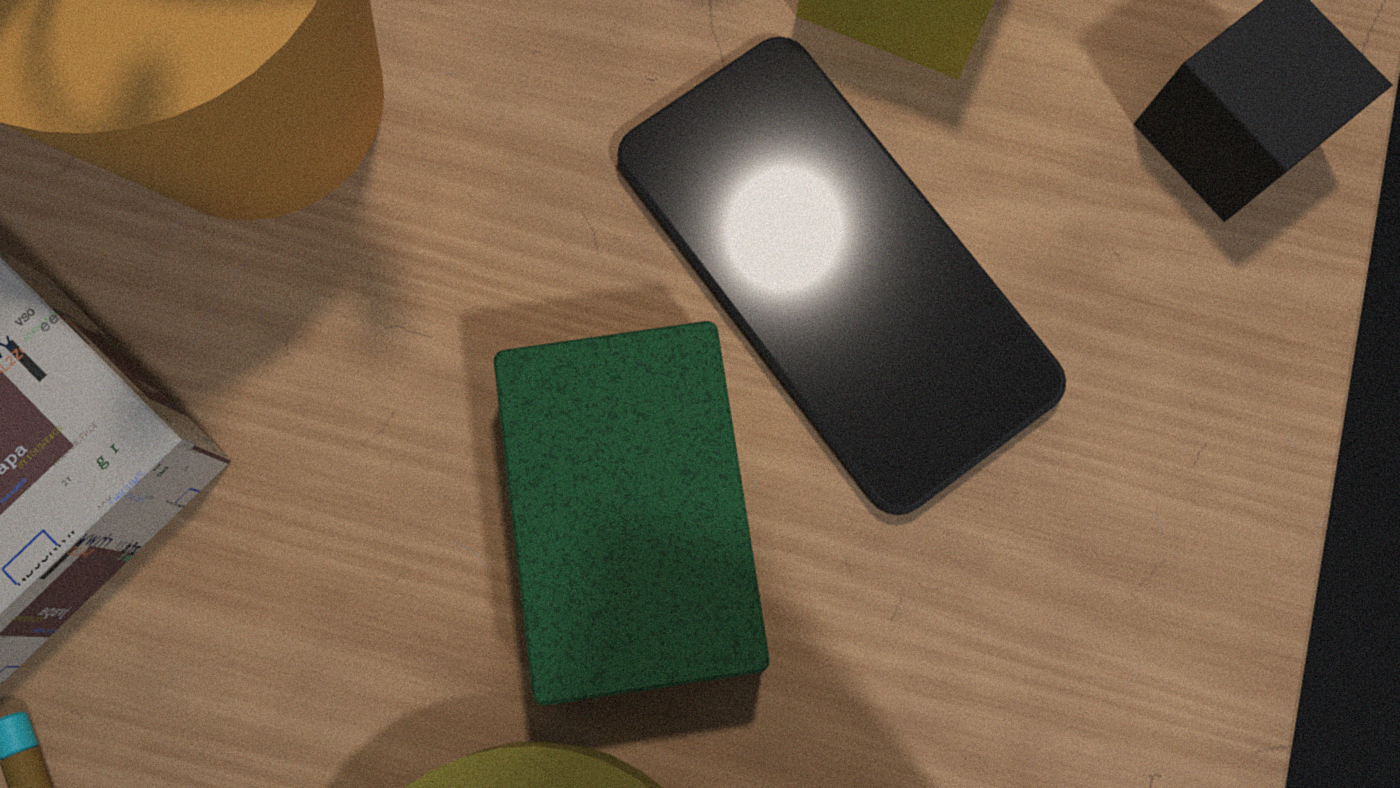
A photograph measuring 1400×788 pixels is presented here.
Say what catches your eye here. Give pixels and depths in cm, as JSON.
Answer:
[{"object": "sponge", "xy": [628, 514], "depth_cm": 33.7}]

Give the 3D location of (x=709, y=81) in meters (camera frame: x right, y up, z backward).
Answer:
(0.003, 0.098, -0.389)

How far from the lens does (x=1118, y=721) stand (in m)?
0.357

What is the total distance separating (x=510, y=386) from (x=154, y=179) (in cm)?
10.9

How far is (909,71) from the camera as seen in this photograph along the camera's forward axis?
39.9 cm

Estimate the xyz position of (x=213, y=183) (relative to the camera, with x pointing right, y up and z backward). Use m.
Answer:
(-0.133, 0.058, -0.338)

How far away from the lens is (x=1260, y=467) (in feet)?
1.221

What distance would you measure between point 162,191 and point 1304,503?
1.135ft

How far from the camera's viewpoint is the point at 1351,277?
38.5 centimetres

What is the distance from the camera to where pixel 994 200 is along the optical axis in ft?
1.279

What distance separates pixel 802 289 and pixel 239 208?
0.560 ft

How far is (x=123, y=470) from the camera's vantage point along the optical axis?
13.09 inches

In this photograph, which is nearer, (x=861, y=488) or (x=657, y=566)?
(x=657, y=566)

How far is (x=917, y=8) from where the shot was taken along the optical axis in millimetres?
370

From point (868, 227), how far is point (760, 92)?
0.181 ft

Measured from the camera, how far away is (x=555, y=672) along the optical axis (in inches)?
12.92

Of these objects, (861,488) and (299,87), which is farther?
(861,488)

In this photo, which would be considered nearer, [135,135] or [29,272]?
[135,135]
